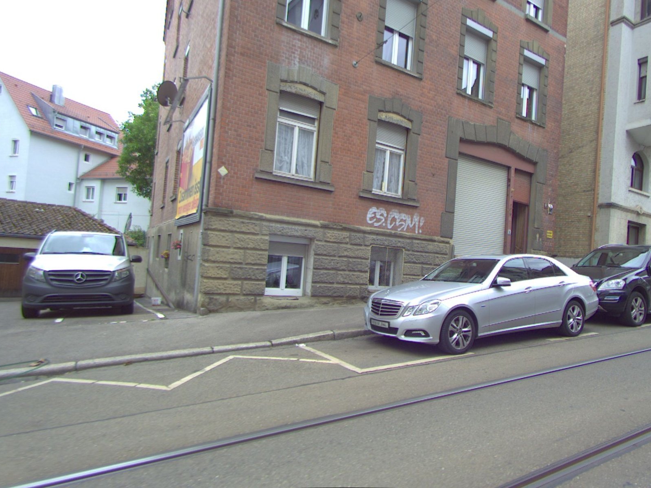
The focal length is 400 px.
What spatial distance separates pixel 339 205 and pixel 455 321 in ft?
15.0

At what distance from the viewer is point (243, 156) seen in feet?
27.9

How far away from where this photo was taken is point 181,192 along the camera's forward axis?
36.6 feet

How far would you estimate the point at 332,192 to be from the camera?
30.9 ft

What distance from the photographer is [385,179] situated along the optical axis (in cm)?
1057

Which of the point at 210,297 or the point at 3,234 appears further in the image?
the point at 3,234

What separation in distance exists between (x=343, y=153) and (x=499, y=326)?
5.28 metres

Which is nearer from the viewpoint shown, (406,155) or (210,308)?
(210,308)

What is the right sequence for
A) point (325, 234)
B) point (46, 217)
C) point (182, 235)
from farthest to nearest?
1. point (46, 217)
2. point (182, 235)
3. point (325, 234)

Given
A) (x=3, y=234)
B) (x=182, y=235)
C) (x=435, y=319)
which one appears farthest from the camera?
(x=3, y=234)

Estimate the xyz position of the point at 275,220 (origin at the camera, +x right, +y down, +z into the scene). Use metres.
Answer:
(-1.08, -0.48, 8.75)

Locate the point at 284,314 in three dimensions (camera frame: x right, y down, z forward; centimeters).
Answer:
(-82, 136, 807)

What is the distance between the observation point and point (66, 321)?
7290 millimetres

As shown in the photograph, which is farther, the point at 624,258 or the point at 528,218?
the point at 528,218

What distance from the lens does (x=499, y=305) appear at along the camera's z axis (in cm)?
619

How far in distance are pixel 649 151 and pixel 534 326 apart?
14.8 m

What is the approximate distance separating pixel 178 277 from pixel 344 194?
489 centimetres

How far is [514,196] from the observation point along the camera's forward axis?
12.9 meters

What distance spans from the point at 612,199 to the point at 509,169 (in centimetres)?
615

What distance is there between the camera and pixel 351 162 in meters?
9.66

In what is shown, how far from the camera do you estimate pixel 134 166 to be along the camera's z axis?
2896 cm

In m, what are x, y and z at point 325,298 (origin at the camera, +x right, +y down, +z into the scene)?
(0.01, 1.23, 9.38)

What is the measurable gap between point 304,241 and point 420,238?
329cm
